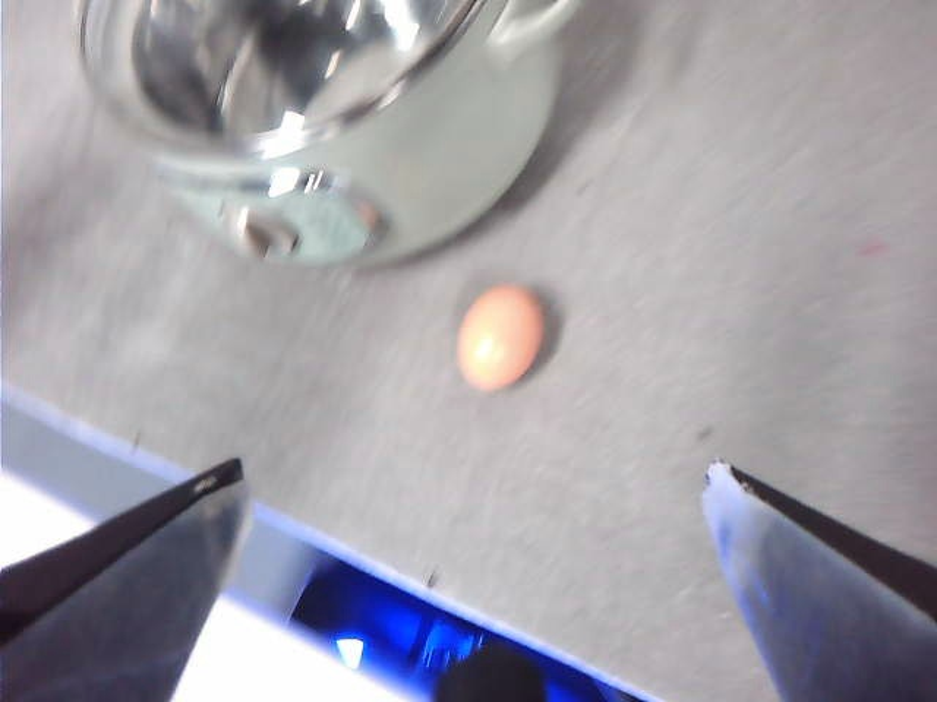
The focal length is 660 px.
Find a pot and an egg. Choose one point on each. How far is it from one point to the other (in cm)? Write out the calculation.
Pot: at (327, 130), depth: about 29.1 cm
Egg: at (502, 325), depth: about 35.0 cm
Offset across the image: about 11.5 cm
Depth offset = 35.0 - 29.1 = 5.9 cm
Total distance = sqrt(offset across the image^2 + depth offset^2) = sqrt(11.5^2 + 5.9^2) = 12.9 cm
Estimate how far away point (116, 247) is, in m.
0.487
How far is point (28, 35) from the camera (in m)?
0.607
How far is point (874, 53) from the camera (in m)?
0.384
